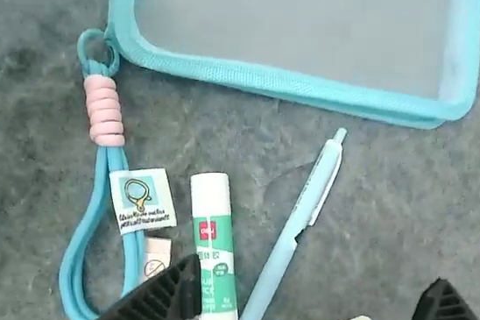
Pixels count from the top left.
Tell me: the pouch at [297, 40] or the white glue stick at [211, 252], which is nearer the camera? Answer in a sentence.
Of the two, the pouch at [297, 40] and the white glue stick at [211, 252], the one nearest the camera is the white glue stick.
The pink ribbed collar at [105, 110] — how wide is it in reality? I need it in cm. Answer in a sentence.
The span of the pink ribbed collar at [105, 110] from edge to edge is 1.6 centimeters.
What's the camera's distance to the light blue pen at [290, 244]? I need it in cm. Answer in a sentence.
The light blue pen at [290, 244] lies at roughly 21.4 centimeters from the camera.
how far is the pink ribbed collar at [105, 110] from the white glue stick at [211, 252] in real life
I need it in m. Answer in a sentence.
As the crow flies, the white glue stick at [211, 252] to the pink ribbed collar at [105, 110] is 0.084 meters.
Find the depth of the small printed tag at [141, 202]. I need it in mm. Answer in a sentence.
The small printed tag at [141, 202] lies at roughly 189 millimeters from the camera.
